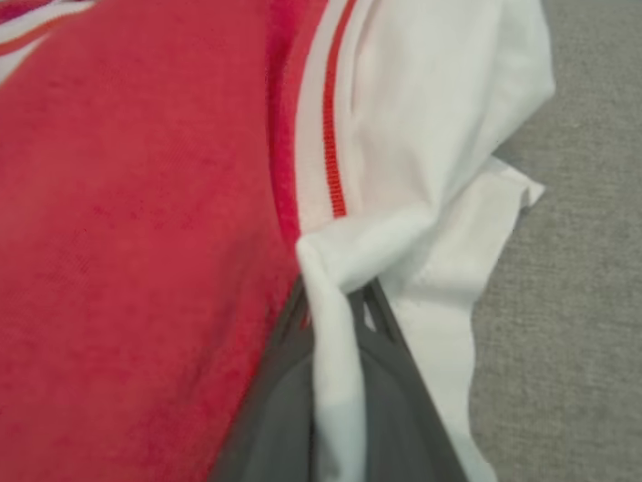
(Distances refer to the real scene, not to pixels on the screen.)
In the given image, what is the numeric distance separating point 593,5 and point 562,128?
6.8cm

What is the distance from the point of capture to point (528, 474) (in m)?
0.083

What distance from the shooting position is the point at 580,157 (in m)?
0.118

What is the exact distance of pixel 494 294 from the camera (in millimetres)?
102

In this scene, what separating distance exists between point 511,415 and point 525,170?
64 mm

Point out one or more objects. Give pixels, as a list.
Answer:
- garment [42, 240]

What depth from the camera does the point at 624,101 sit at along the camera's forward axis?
12.8 centimetres

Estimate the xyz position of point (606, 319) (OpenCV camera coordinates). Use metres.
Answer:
(0.063, 0.017, 0.096)

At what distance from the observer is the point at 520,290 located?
10.1 centimetres

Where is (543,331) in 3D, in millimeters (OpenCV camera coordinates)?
(49, 20, 96)

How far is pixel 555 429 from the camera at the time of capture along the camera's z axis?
86 millimetres

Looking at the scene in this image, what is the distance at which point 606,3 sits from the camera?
0.513 ft

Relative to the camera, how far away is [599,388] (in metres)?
0.089
